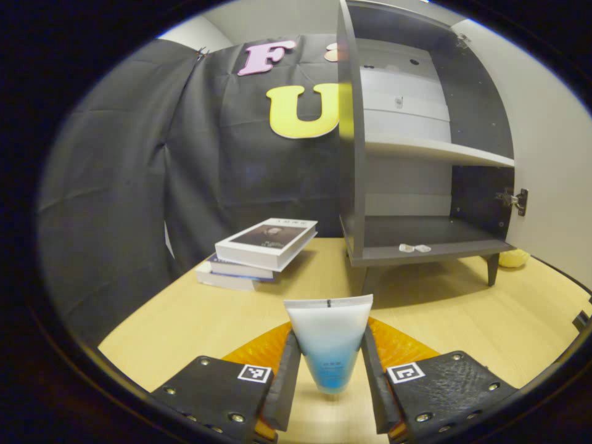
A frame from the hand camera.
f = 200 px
Input: From this vantage point, how far off is the surface at [461, 222]?
(a) 279 mm
(b) 191 mm
(c) 408 mm
Output: c
Input: How far does the surface at [391, 164] lie from the point of view of this shot?
(a) 1029 mm
(b) 497 mm
Output: b
Input: What's farther from the viewpoint: the surface at [459, 143] or the surface at [479, 309]?
(a) the surface at [459, 143]
(b) the surface at [479, 309]
Output: a
Input: What's the extra depth of the surface at [261, 318] beyond the surface at [261, 355]?
(a) 266 mm
(b) 456 mm
(c) 782 mm
Output: a
Input: What's the depth of the surface at [385, 312] in this frame?
(a) 564 mm
(b) 321 mm
Output: b
